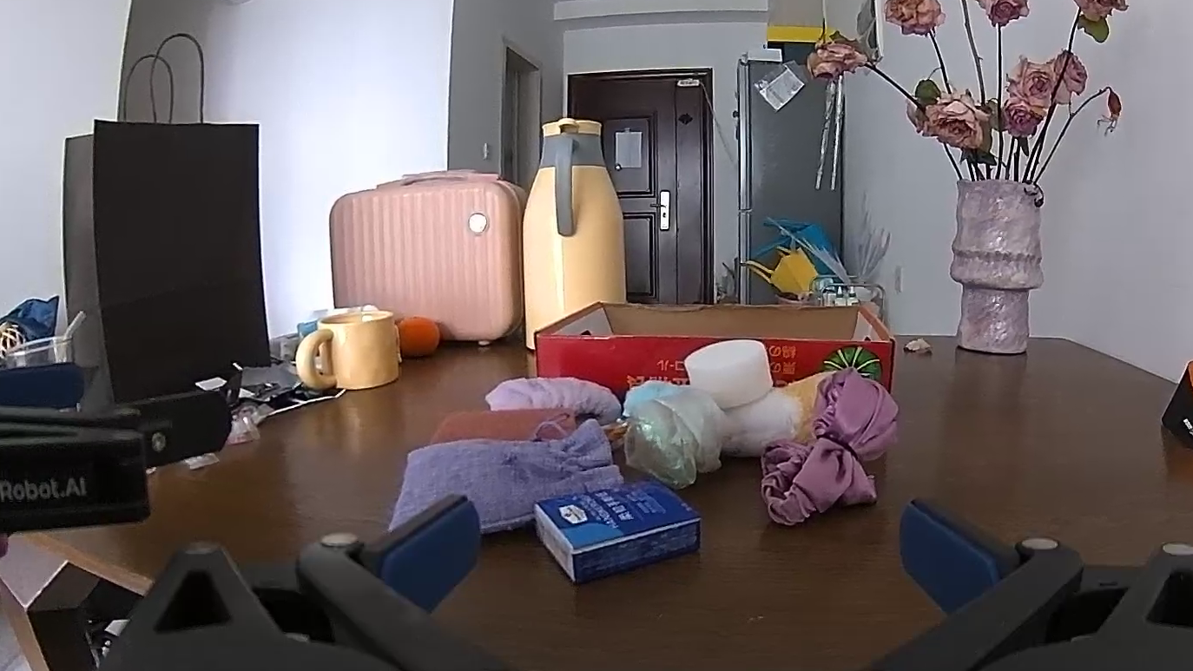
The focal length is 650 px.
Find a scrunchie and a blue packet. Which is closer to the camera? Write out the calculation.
Scrunchie: at (826, 453), depth ≈ 37.8 cm
Blue packet: at (617, 529), depth ≈ 31.5 cm
Compare the depths: 31.5 < 37.8
Closer: blue packet
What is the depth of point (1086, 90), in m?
0.845
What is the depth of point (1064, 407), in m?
0.576
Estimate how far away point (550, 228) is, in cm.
81.7
